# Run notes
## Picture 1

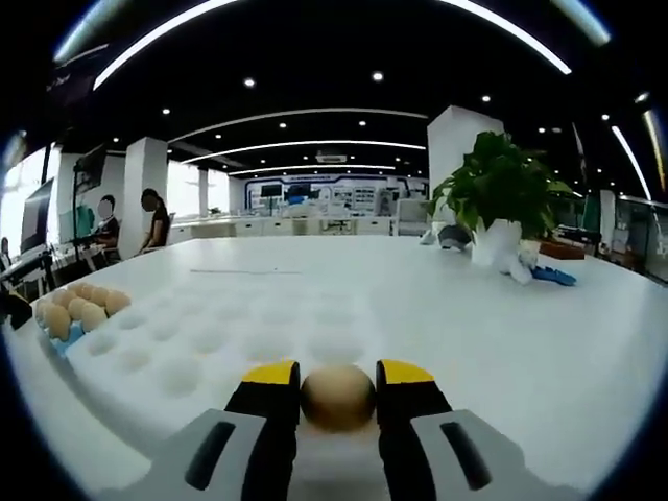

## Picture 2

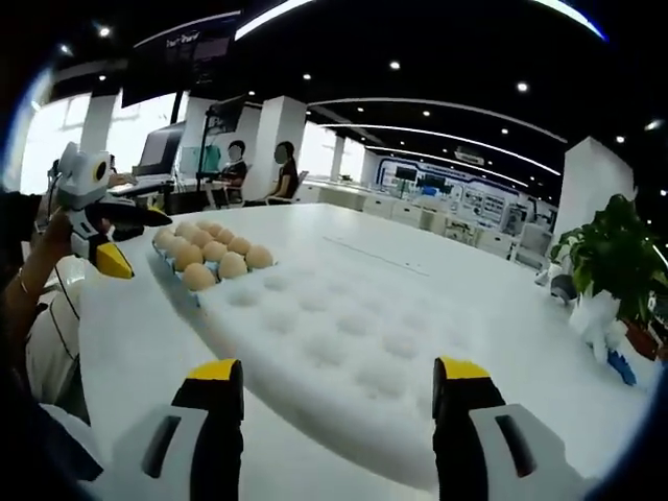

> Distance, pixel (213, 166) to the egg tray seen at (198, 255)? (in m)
1.791 meters
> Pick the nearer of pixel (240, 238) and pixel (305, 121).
pixel (240, 238)
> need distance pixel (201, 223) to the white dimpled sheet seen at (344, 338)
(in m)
0.363 meters
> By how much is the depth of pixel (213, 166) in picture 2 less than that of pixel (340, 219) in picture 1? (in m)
1.266 meters
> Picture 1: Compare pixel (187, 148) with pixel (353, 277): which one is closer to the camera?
pixel (353, 277)
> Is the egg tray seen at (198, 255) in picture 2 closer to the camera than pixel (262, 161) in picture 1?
yes
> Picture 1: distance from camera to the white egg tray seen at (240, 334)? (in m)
0.167 meters
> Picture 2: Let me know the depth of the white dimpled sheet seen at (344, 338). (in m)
0.190 meters
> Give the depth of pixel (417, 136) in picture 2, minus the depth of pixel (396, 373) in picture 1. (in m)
5.110 meters
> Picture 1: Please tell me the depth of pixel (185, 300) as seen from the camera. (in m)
0.219 meters
